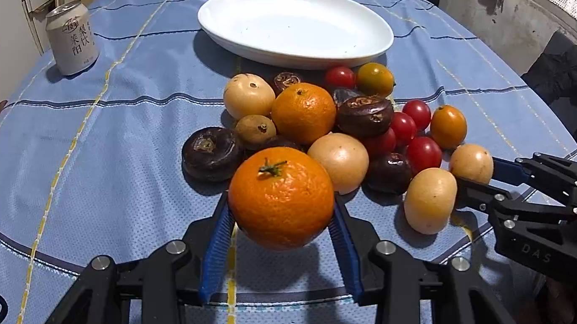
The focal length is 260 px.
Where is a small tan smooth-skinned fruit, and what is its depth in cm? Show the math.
Pixel: (247, 94)
Edges: (223, 99), (273, 92)
Apparent span = √((273 − 223)² + (99 − 92)²) = 50 px
Actual span ≈ 4.0 cm
Distance = focal length × actual span / apparent span = 260 × 4.0 / 50 = 20.8 cm
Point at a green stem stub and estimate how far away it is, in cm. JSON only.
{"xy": [270, 168], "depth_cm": 9.8}
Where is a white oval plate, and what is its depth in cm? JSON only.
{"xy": [282, 26], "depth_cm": 33.6}
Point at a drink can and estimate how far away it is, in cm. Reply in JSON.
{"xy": [74, 48], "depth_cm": 23.1}
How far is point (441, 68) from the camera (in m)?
0.32
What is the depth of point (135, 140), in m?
0.19
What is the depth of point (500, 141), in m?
0.22
